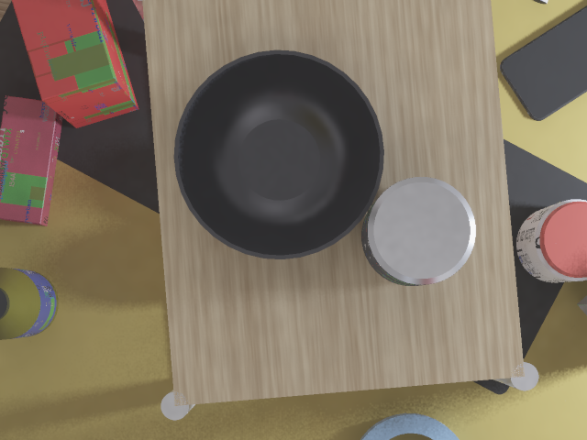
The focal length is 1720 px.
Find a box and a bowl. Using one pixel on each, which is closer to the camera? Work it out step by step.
Box: pixel (27, 159), depth: about 157.2 cm
Bowl: pixel (279, 154), depth: about 127.7 cm
Compare the depths: 127.7 < 157.2
Closer to the camera: bowl
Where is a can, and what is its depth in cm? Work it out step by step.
Pixel: (418, 232)
Edges: (361, 231), (475, 231)
Apparent size = 475 - 361 = 114 px
Physical size: about 8.3 cm
Depth = focal length * physical size / apparent size = 1720 * 8.3 / 114 = 125.2 cm
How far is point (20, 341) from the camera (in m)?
1.607
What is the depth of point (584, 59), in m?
1.612
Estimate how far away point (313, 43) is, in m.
1.285
